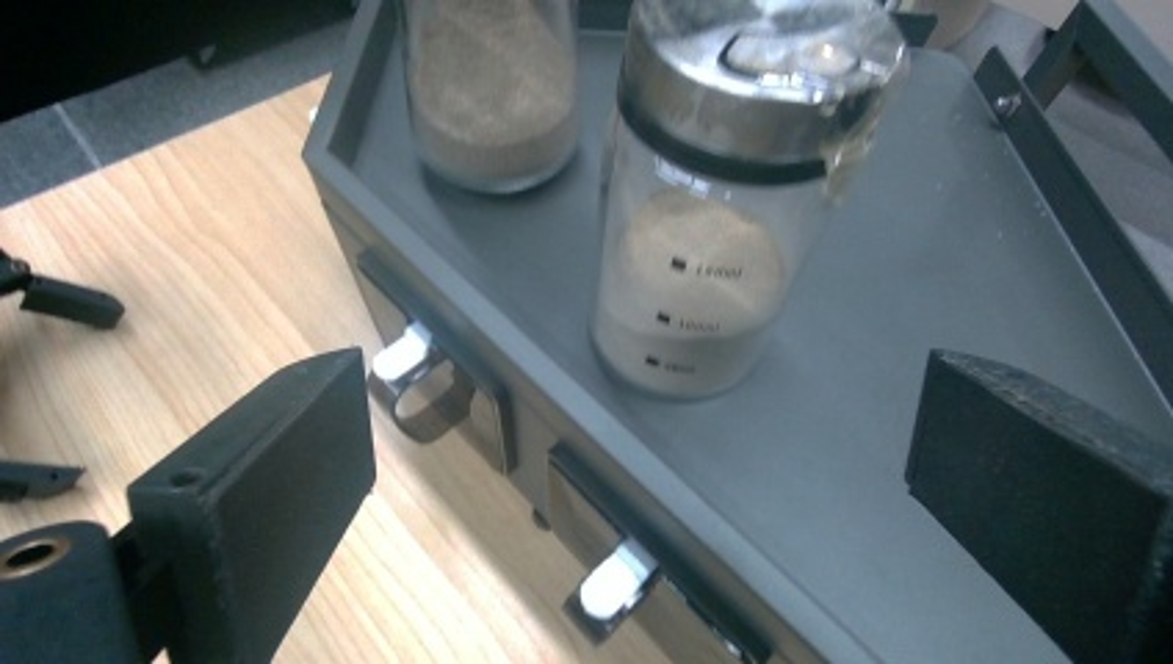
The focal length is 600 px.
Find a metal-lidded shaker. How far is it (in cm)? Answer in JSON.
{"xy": [720, 208], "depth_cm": 12.3}
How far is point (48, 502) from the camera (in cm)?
26.8
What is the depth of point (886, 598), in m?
0.154
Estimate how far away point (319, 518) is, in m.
0.079
